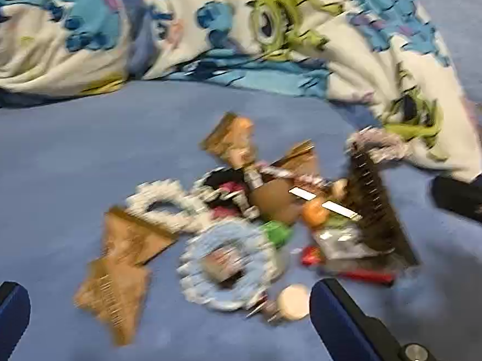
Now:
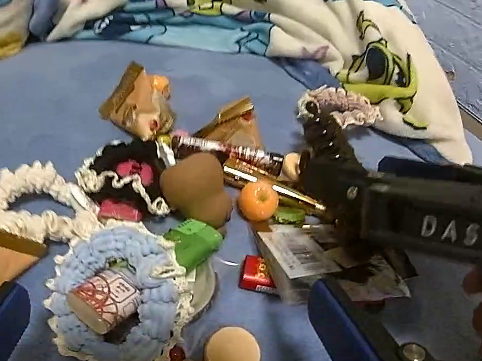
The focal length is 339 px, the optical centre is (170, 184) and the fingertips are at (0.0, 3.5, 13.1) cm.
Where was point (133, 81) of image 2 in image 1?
[228, 125]
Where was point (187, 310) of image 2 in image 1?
[272, 268]
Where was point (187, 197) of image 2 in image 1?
[269, 208]
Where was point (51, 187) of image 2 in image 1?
[175, 198]
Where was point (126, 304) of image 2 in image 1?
[237, 264]
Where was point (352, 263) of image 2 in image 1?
[373, 253]
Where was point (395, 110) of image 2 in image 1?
[422, 146]
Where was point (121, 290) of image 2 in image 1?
[234, 256]
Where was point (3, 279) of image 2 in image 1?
[151, 254]
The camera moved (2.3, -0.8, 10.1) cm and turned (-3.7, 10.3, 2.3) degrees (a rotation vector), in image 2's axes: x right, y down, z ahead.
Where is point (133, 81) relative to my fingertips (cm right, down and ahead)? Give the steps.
In image 1: (228, 125)
Lens distortion: too large to triangulate
Depth by eye ≈ 23.8 cm
Right of the camera ≈ -2.7 cm
Down from the camera ≈ -7.5 cm
From the fingertips = (right, down, depth) - fingertips = (-2.7, -7.5, 23.8) - (0.0, 3.5, 13.1) = (-2.7, -11.0, 10.7) cm
Would closing now pinch that exact spot? no
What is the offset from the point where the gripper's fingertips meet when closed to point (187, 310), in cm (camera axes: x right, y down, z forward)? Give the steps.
In image 1: (272, 268)
Lens distortion: small
With the camera's turn undone = (272, 268) rotated by (3.7, -10.3, -2.3) degrees = (210, 240)
Shift in y = 240 - 310 = -70 px
Pixels from centre = 240 - 184 = 56 px
Depth = (focal length · move down - pixels from centre · move ahead) / shift = (339 · (-0.8) - 56 · 10.1) / (-70) = (-271.2 - 565.6) / (-70) = -836.8 / (-70) = 12.0 cm
Right of the camera ≈ 0.6 cm
Down from the camera ≈ 4.7 cm
From the fingertips = (right, down, depth) - fingertips = (0.6, 4.7, 12.0) - (0.0, 3.5, 13.1) = (0.6, 1.2, -1.1) cm
Would closing now pinch that exact spot? yes
